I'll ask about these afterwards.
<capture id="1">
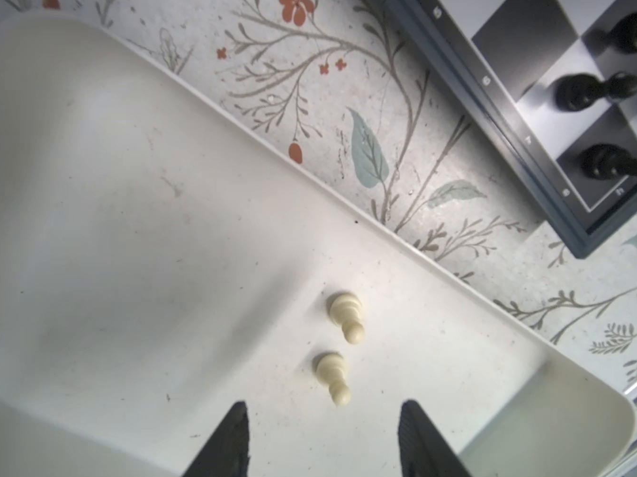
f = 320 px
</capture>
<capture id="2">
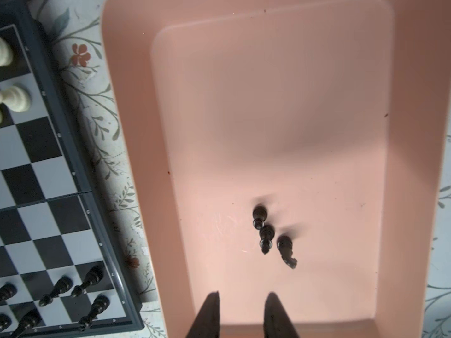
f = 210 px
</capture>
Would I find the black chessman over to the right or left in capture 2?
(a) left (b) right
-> (a)
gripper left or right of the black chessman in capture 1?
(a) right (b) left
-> (b)
